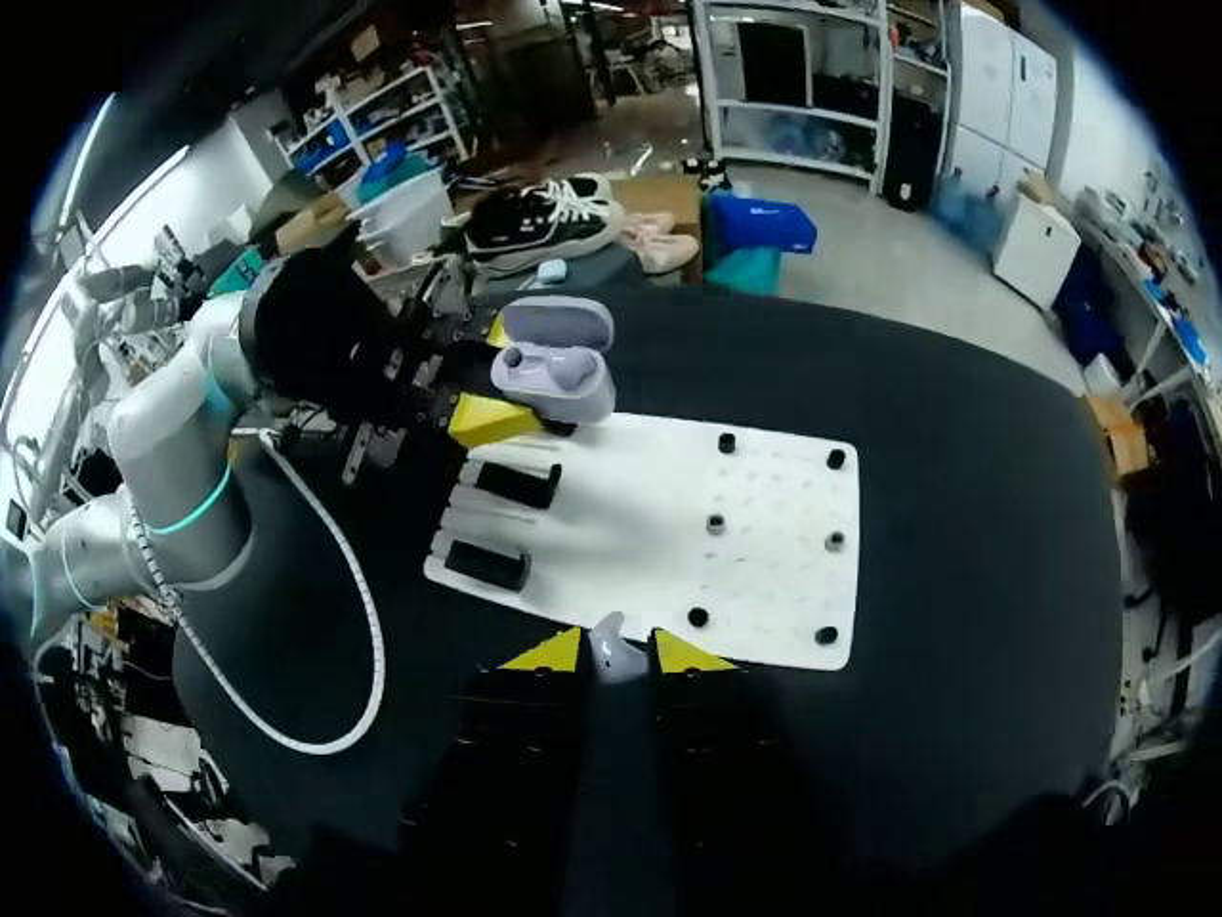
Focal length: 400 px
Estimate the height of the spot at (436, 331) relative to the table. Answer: Its height is 14.5 cm.
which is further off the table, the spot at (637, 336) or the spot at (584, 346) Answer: It's the spot at (584, 346).
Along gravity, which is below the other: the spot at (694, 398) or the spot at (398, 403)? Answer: It's the spot at (694, 398).
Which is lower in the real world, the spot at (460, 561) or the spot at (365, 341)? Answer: The spot at (460, 561) is lower.
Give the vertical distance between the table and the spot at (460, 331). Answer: Its height is 14.5 cm.
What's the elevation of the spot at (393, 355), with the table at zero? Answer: Its height is 14.4 cm.
